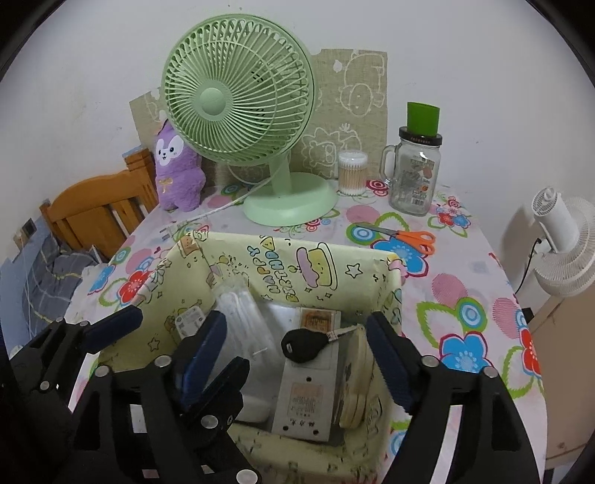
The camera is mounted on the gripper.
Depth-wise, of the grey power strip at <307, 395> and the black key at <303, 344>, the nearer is the grey power strip.
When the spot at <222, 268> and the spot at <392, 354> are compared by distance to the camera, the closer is the spot at <392, 354>.
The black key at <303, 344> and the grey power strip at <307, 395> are 4 centimetres apart.
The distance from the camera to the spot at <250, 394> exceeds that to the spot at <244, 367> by 7 centimetres.
